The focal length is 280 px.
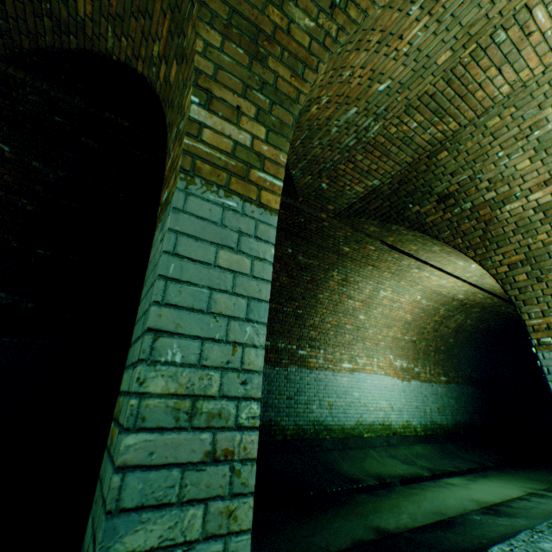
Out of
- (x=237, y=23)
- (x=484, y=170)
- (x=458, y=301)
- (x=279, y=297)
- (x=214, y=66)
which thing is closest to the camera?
(x=214, y=66)

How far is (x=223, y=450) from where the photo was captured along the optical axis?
2.90 ft

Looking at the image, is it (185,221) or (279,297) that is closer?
(185,221)

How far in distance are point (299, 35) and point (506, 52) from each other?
103 inches

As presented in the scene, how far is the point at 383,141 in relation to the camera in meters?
3.82

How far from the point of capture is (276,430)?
6.22m

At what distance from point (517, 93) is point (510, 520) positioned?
17.8 feet

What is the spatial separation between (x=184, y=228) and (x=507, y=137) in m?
4.42

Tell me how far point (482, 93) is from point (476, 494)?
6945 millimetres

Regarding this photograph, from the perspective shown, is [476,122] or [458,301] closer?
[476,122]

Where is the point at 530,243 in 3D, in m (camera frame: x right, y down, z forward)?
(3.62, -0.46, 3.93)

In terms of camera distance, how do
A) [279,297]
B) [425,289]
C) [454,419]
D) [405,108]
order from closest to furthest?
[405,108] < [279,297] < [425,289] < [454,419]

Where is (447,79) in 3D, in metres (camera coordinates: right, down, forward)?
(1.90, -2.17, 3.06)

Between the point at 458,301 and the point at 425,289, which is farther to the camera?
the point at 458,301

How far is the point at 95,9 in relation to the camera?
223cm

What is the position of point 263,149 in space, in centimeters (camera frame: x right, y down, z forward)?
(-6, -64, 139)

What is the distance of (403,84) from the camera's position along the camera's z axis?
3051mm

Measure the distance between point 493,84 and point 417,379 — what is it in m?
8.91

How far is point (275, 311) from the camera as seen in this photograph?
6.96m

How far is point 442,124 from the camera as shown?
355 centimetres

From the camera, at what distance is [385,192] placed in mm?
4676

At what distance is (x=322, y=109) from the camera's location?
2875 mm

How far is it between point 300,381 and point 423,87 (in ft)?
20.4
